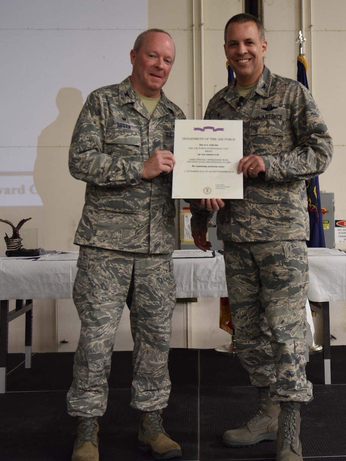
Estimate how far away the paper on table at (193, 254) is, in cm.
309.6
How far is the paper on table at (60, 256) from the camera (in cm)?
296.3
